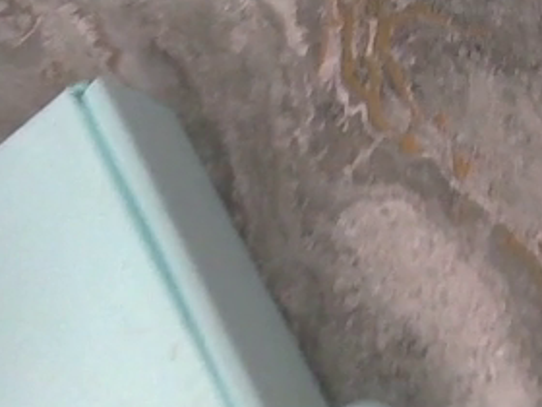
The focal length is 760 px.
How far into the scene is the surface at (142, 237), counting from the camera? 18.3 centimeters
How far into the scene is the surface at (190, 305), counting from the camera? 17.7 centimeters
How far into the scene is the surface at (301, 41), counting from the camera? 21.3 centimeters
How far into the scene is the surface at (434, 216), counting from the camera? 19.4 centimeters
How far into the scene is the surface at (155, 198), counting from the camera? 18.5 centimeters
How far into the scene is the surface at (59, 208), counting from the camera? 19.4 centimeters
